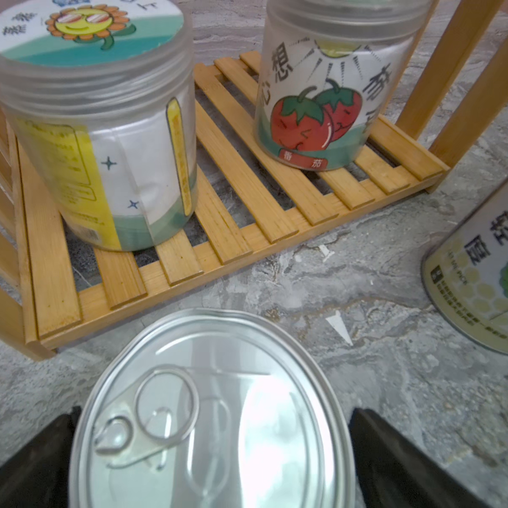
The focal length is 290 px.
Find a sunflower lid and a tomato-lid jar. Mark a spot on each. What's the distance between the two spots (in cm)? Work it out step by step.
Sunflower lid: at (43, 32), depth ≈ 10.3 cm
Tomato-lid jar: at (334, 45), depth ≈ 13.6 cm
Difference across the image ≈ 12.1 cm
Depth difference = 13.6 − 10.3 = 3.3 cm
Straight-line distance = √(difference across the image² + depth difference²) = √(12.1² + 3.3²) = 12.5 cm
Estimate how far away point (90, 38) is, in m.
0.10
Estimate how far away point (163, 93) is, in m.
0.10
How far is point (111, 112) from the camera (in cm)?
9.8
